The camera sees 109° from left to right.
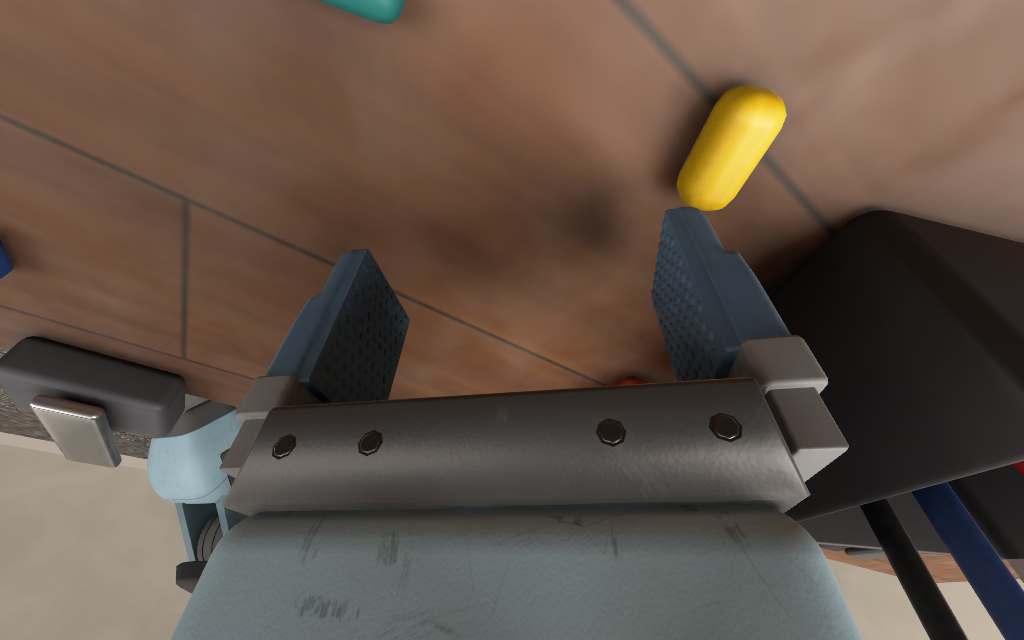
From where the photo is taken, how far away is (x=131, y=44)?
10.6 centimetres

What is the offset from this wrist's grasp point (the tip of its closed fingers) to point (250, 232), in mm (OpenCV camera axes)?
(-113, -20, 25)

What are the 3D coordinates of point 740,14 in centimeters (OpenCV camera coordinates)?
(6.0, -8.0, 9.7)

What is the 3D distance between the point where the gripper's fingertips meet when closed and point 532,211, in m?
0.03

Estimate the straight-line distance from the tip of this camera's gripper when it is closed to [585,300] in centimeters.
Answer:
6.2

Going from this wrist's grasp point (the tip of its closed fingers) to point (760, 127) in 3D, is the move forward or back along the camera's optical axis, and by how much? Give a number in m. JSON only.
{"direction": "back", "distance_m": 0.029}

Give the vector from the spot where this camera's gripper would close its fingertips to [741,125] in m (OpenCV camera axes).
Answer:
(0.062, -0.037, -0.029)

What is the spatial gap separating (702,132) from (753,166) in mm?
18

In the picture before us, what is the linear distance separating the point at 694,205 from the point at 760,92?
1.31 inches

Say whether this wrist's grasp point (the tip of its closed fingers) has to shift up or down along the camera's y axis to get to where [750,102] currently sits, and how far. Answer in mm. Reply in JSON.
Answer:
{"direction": "up", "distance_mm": 42}

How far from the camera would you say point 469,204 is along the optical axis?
0.14 metres

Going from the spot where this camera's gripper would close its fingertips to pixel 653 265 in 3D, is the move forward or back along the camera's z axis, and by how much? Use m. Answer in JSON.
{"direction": "forward", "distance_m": 0.032}

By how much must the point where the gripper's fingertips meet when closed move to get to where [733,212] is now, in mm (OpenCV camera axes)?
(84, -25, 11)

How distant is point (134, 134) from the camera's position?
0.12 m

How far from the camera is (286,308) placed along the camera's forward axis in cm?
19.2

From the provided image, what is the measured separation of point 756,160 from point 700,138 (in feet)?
0.06

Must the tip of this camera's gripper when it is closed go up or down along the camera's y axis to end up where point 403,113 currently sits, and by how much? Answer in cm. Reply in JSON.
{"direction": "up", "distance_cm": 5.0}

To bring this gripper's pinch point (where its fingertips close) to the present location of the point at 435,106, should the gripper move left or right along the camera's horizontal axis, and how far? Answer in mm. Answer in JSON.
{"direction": "left", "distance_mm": 26}

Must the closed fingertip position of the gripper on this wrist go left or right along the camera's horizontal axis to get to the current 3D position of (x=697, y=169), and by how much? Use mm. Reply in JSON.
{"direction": "right", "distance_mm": 56}

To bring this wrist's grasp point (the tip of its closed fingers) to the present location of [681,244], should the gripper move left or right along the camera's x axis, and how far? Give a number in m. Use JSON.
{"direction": "right", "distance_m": 0.043}
